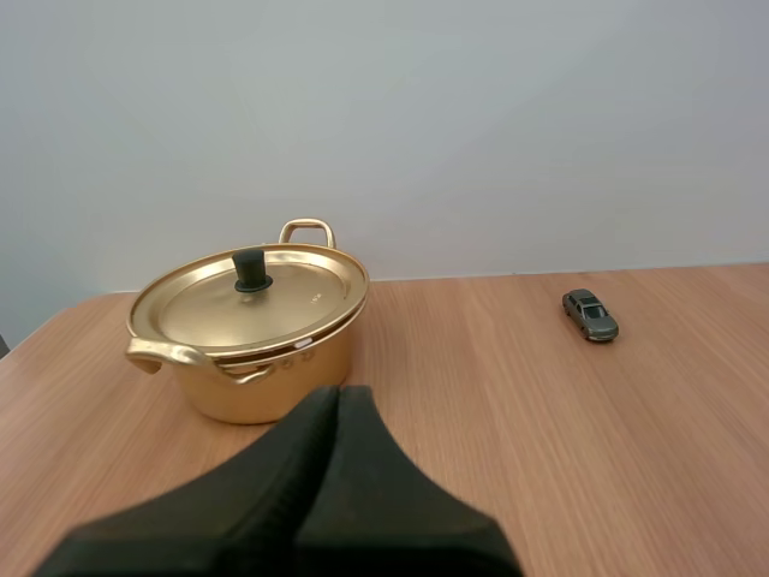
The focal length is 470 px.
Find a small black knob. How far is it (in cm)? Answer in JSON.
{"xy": [255, 279], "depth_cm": 33.3}
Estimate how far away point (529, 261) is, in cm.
49.8
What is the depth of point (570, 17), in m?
0.39
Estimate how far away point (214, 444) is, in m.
0.31
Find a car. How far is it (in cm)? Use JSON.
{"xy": [596, 325], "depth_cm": 38.4}
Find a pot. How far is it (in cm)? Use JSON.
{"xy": [249, 323], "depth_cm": 30.1}
